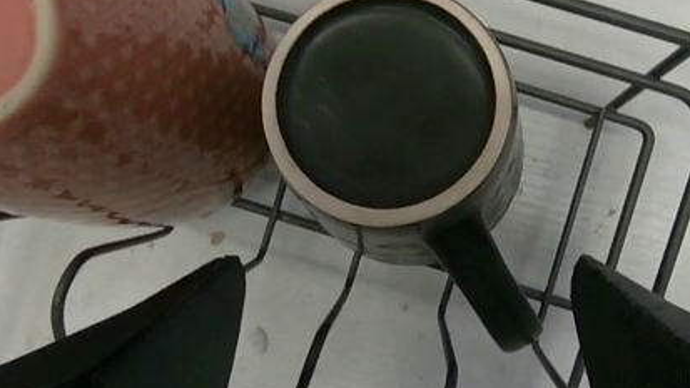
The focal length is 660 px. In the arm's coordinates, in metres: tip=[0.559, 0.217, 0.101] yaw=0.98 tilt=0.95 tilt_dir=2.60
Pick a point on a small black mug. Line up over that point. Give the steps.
Small black mug: at (388, 111)
Where the gripper would land: (403, 258)
Gap right in the image: about -0.002 m
Gap up in the image: about 0.030 m
Image right, in the arm's axes = (cos(yaw), sin(yaw)) = (cos(0.98), sin(0.98)) = (0.557, 0.830)
Image up, in the arm's axes = (-sin(yaw), cos(yaw)) = (-0.830, 0.557)
Move = gap right * image right + gap up * image up = -0.002 * (0.557, 0.830) + 0.030 * (-0.830, 0.557) = (-0.026, 0.015) m
Goal = tip + move = (0.559, 0.217) + (-0.026, 0.015) = (0.533, 0.232) m
Distance to move = sqrt((-0.026)^2 + 0.015^2) = 0.030 m
Already lined up (within 0.02 m)? 0.030 >= 0.02, so no
